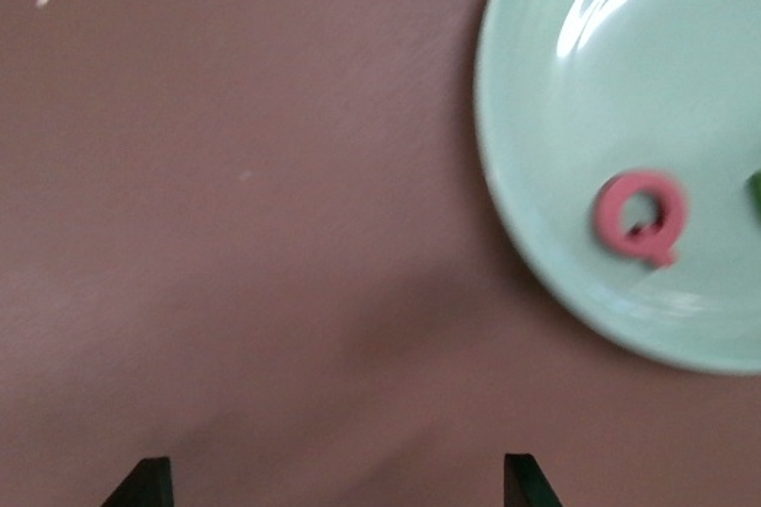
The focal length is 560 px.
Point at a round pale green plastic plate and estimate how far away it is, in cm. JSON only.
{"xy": [664, 39], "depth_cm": 20.7}
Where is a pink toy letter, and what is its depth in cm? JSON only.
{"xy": [651, 243], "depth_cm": 20.9}
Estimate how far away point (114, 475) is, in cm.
22.8
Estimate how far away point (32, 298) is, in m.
0.220
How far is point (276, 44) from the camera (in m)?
0.210
